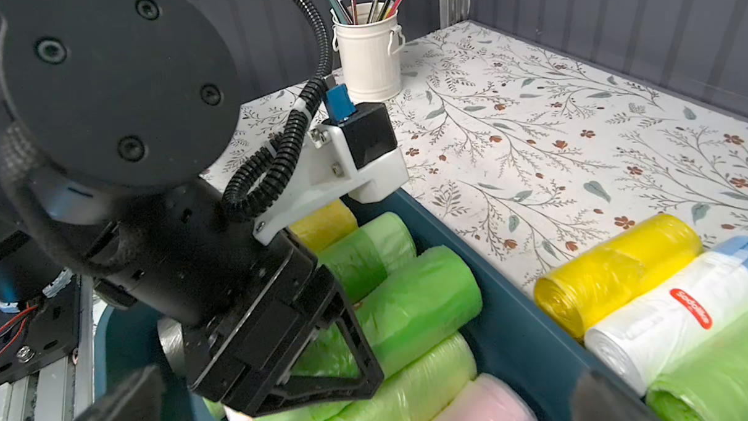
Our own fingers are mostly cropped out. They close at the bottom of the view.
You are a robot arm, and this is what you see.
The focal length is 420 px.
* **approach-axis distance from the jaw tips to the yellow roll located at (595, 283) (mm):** 171
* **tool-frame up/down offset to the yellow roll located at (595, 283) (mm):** 124 down
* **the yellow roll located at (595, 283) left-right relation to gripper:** right
